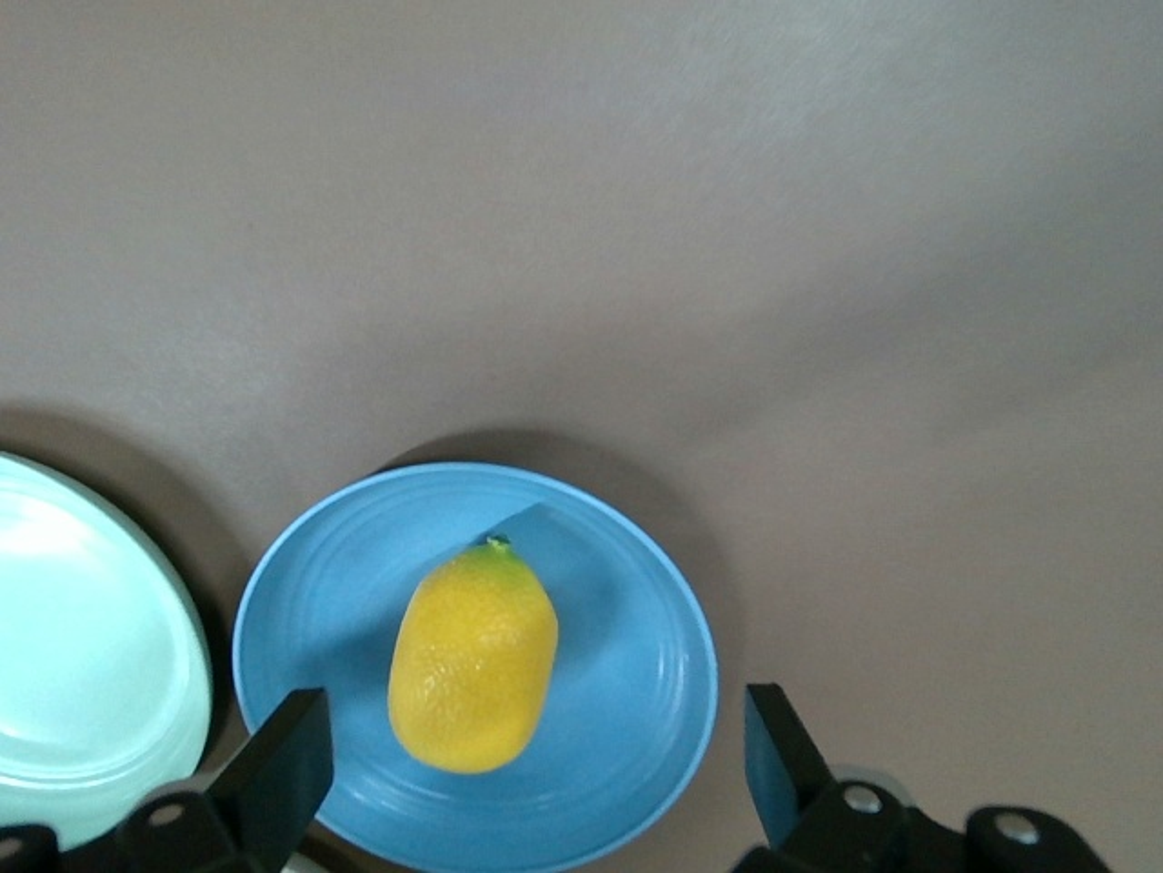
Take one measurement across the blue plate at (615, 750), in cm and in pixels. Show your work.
True size ≈ 19.9 cm
Edge pixels: (235, 667), (715, 667)
Apparent size = 715 − 235 = 480 px
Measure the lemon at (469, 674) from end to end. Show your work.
True size ≈ 8.6 cm
Edge pixels: (451, 769), (497, 537)
Apparent size = √((497 − 451)² + (769 − 537)²) = 237 px
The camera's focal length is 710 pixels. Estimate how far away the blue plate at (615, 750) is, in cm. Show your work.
Depth = focal length × true size / apparent size = 710 × 19.9 / 480 = 29.4 cm
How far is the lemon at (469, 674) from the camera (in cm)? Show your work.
Depth = focal length × true size / apparent size = 710 × 8.6 / 237 = 25.8 cm
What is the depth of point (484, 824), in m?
0.33
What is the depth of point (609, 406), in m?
0.28
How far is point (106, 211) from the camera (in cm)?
26.6
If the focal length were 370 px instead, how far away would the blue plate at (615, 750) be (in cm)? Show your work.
Depth = focal length × true size / apparent size = 370 × 19.9 / 480 = 15.3 cm
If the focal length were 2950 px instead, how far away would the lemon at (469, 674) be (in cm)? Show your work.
Depth = focal length × true size / apparent size = 2950 × 8.6 / 237 = 107.0 cm
